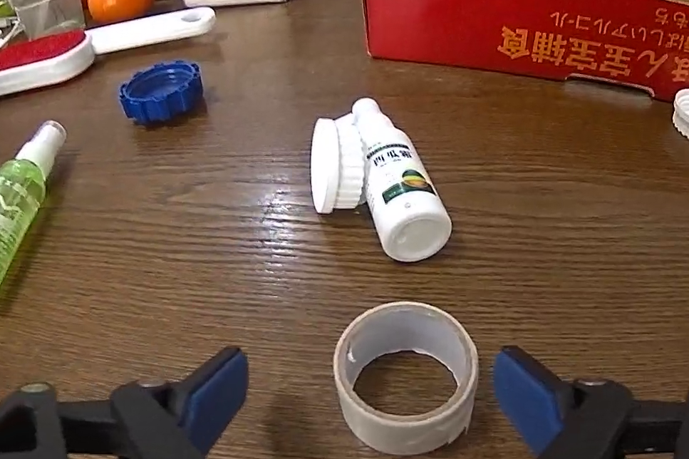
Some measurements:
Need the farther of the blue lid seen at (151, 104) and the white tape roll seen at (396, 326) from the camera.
blue lid
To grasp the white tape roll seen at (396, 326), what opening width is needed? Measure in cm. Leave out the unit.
4.3
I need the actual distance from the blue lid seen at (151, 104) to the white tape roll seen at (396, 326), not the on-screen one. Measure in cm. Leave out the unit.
20.9
